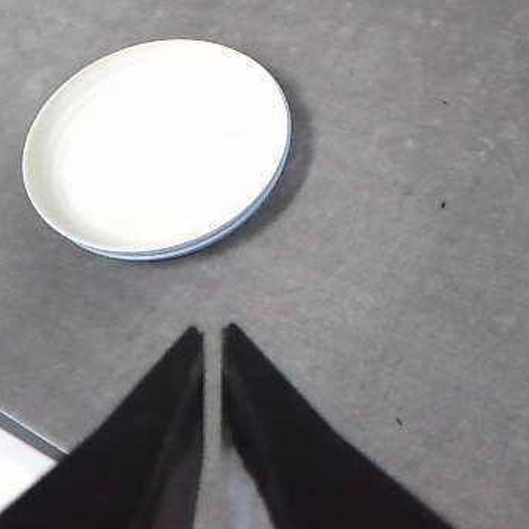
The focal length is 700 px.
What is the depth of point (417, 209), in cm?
47.3
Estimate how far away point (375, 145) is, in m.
0.509
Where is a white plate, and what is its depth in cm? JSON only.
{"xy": [156, 150], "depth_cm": 54.6}
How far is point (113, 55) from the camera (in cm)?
59.2
